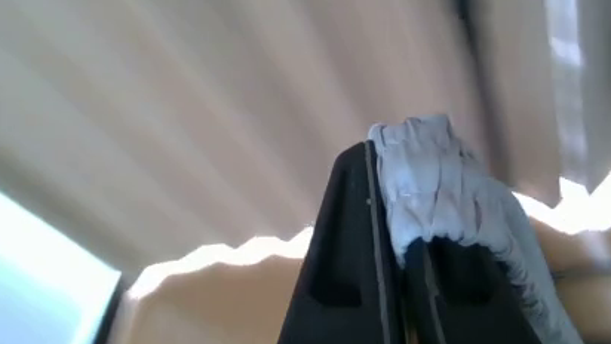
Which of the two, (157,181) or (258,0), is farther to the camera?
(157,181)

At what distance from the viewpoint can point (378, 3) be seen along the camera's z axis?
2.306 ft

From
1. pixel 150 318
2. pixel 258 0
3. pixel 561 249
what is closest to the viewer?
pixel 258 0

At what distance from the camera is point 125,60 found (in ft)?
2.902

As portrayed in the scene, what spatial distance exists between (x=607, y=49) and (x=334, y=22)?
430 mm

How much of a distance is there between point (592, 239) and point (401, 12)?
69.4 centimetres

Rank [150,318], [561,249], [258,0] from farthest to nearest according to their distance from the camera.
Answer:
[150,318] → [561,249] → [258,0]

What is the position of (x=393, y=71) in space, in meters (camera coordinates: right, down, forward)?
(0.151, -0.169, 0.800)

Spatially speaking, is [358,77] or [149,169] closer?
[358,77]

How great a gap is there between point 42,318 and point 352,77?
1.142 meters

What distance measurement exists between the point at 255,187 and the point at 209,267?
0.555m

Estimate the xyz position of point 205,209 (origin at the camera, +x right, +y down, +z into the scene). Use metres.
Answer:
(-0.254, 0.099, 1.266)

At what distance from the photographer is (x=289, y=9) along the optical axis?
2.441 feet

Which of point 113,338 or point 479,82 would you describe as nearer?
point 479,82

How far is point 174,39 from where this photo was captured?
83.0 centimetres

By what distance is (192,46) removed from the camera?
2.742 feet

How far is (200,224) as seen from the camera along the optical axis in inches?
52.20

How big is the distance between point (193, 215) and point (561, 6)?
984mm

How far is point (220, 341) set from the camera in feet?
4.596

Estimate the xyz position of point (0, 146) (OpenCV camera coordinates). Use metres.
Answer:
(-0.706, -0.060, 1.172)

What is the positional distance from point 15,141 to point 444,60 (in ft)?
3.178

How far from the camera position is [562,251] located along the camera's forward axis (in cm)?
101.7

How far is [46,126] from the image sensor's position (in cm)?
108.0
